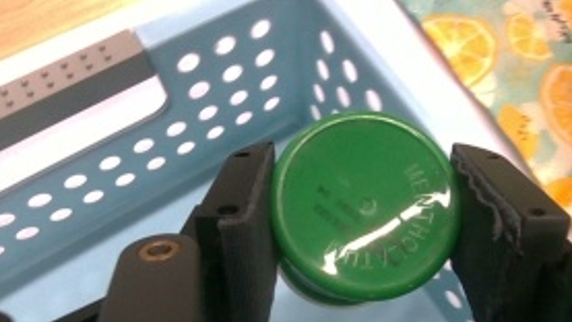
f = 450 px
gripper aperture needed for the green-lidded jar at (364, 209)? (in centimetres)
Maybe 3.6 cm.

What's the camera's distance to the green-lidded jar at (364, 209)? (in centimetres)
About 8.7 cm from the camera.

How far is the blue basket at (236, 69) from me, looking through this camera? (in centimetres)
Estimated at 17.7 cm.

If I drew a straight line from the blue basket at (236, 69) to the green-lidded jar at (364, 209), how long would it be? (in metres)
That's roughly 0.116 m.

